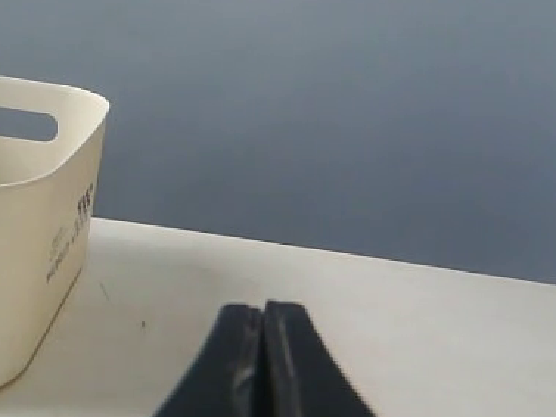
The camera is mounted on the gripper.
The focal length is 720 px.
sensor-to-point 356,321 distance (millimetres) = 607
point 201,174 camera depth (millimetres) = 1006
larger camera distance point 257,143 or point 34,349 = point 257,143
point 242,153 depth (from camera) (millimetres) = 998
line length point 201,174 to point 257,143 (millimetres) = 90
